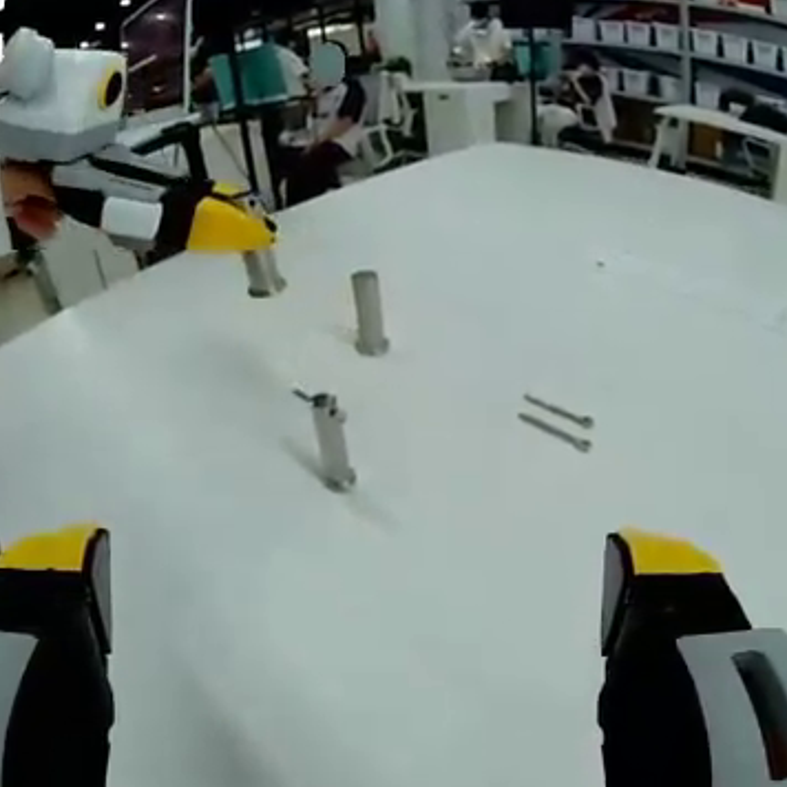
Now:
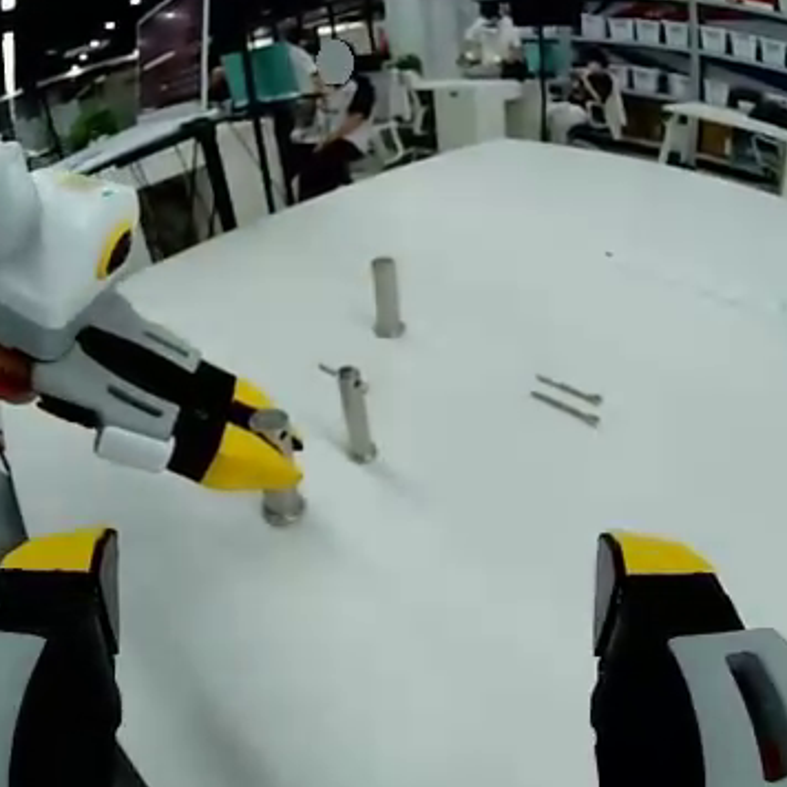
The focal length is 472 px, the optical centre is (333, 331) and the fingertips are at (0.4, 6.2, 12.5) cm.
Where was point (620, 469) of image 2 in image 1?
[611, 489]
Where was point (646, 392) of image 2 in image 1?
[638, 410]
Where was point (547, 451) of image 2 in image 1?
[534, 476]
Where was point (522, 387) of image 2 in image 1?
[510, 408]
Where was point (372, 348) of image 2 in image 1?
[353, 366]
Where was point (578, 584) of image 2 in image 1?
[573, 605]
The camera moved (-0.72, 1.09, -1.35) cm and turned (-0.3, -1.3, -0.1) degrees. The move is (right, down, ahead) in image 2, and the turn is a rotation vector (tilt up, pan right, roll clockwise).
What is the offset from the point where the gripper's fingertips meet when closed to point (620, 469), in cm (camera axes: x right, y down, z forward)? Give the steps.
Match in image 1: (611, 489)
Lens distortion: too large to triangulate
Estimated depth: about 22.9 cm
Right of the camera: about 16.6 cm
Down from the camera: about 8.0 cm
Offset = (right, down, depth) - fingertips = (16.6, 8.0, 22.9) - (0.4, 6.2, 12.5) = (16.2, 1.8, 10.4) cm
Is that point where the fingertips would close? no
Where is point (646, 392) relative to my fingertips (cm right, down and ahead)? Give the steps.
Match in image 1: (638, 410)
Lens distortion: too large to triangulate
Estimated depth: about 27.6 cm
Right of the camera: about 21.9 cm
Down from the camera: about 4.2 cm
Offset = (right, down, depth) - fingertips = (21.9, 4.2, 27.6) - (0.4, 6.2, 12.5) = (21.5, -2.0, 15.1) cm
Is that point where the fingertips would close? no
